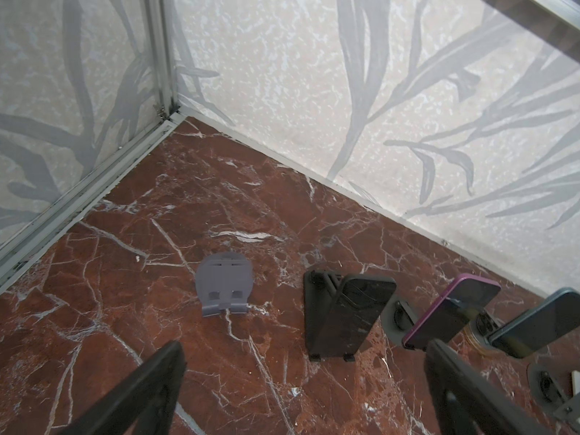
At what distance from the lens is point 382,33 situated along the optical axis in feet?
1.153

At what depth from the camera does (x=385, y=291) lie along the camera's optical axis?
288 mm

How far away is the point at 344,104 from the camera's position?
1.462 ft

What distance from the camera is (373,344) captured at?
0.392 meters

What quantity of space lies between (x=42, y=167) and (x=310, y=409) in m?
0.500

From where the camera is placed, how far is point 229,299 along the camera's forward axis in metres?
0.337

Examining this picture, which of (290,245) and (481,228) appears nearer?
(290,245)

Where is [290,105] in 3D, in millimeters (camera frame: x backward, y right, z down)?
(-482, 3, -206)

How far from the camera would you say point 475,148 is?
419 millimetres

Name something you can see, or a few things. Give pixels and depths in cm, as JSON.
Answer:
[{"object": "black phone", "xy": [345, 319], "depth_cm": 30.7}]

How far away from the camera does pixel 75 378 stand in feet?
0.941

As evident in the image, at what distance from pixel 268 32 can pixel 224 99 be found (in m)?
0.164

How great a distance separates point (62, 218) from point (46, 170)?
0.251 feet

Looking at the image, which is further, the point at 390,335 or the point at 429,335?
the point at 390,335

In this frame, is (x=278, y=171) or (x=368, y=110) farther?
(x=278, y=171)

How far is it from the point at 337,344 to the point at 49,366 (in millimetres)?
335

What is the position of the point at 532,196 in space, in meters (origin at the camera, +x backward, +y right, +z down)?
(-0.443, 0.470, -0.038)

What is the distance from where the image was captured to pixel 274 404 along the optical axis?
32.0cm
